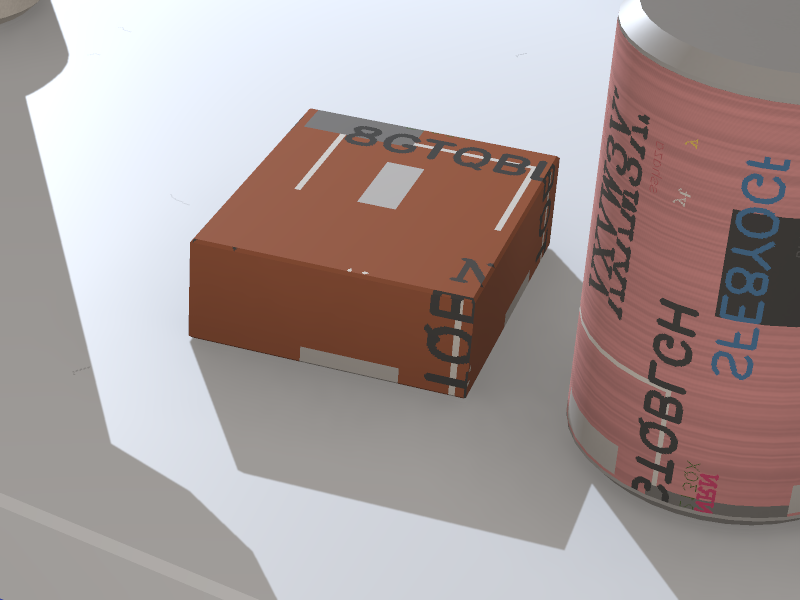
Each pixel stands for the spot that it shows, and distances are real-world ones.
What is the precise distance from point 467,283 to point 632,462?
0.063m

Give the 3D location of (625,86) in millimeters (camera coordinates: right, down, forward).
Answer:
(48, -45, 421)

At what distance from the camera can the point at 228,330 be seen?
499 millimetres

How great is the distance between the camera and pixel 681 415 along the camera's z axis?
1.429ft

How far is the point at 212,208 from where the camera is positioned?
0.566m

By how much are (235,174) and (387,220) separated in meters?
0.094

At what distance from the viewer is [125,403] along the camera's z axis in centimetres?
47.6

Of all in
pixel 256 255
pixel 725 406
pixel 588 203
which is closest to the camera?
pixel 725 406

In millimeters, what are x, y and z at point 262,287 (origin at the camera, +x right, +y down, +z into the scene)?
(-34, -3, 490)

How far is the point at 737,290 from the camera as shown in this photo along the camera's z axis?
1.367 ft

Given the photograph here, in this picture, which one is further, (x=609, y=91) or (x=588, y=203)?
(x=588, y=203)

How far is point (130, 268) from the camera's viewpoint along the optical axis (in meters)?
0.533

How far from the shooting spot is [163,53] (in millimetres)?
660

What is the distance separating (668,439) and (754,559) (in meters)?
0.032

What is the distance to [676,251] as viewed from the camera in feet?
1.376

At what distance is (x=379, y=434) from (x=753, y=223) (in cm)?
11.1

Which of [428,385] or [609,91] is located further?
[428,385]

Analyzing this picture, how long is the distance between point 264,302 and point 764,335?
0.431 feet

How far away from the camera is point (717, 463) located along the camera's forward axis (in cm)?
43.8

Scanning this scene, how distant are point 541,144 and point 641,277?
0.195 metres

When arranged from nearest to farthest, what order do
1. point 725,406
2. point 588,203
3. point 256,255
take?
point 725,406 → point 256,255 → point 588,203

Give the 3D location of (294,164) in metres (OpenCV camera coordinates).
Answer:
(-0.028, -0.036, 0.530)
